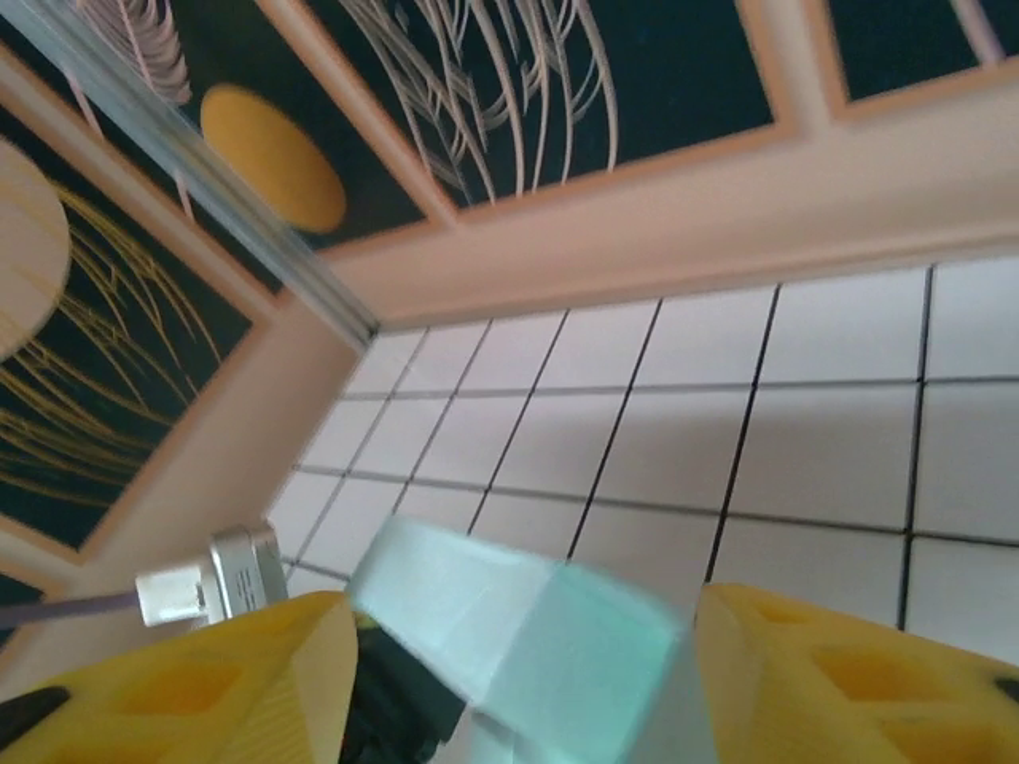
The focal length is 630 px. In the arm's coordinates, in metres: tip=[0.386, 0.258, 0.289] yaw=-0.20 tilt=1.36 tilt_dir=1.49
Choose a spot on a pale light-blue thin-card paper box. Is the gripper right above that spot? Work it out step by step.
Pale light-blue thin-card paper box: at (570, 667)
Where the gripper would land: (640, 719)
Gap right in the picture ~ -0.015 m
Gap up in the picture ~ 0.015 m
Picture right, in the arm's axes = (cos(yaw), sin(yaw)) = (cos(-0.20), sin(-0.20)) = (0.980, -0.199)
Picture up, in the arm's axes = (-sin(yaw), cos(yaw)) = (0.199, 0.980)
Move = gap right * picture right + gap up * picture up = -0.015 * (0.980, -0.199) + 0.015 * (0.199, 0.980) = (-0.012, 0.018) m
Target = tip + move = (0.386, 0.258) + (-0.012, 0.018) = (0.374, 0.276) m
Distance to move = sqrt((-0.012)**2 + 0.018**2) = 0.022 m
Lined up (within 0.02 m)? 0.022 >= 0.02, so no
